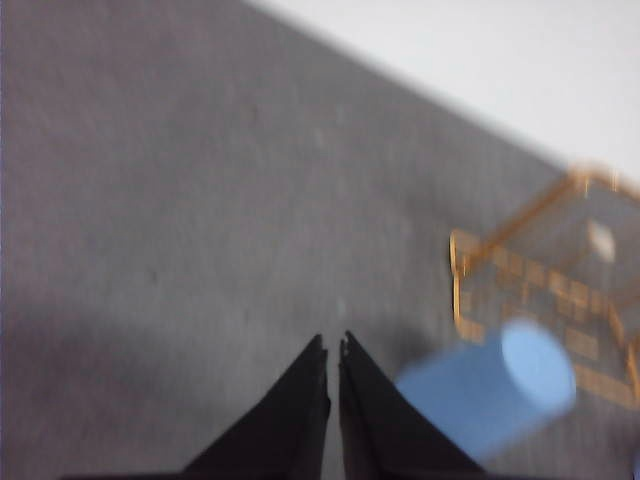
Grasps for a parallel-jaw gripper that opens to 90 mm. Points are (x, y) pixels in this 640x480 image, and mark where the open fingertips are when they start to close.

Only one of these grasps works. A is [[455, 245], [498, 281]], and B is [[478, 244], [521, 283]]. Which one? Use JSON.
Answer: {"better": "A", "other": "misses"}

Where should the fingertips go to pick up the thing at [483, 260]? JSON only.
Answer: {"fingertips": [[462, 249], [489, 276]]}

